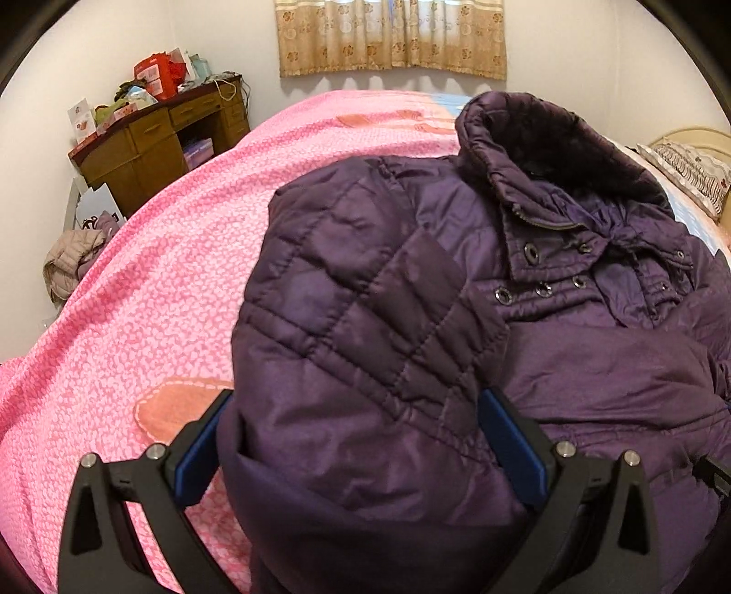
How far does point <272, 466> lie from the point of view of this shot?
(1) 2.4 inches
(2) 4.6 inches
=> 1
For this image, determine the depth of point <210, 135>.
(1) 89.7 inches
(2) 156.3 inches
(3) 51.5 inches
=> 3
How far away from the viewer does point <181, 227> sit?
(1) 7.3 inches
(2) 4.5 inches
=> 1
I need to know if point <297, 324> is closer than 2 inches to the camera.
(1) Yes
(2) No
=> 2
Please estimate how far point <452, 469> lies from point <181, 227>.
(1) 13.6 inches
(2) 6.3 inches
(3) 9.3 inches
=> 3
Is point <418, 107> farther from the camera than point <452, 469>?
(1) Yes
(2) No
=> 1
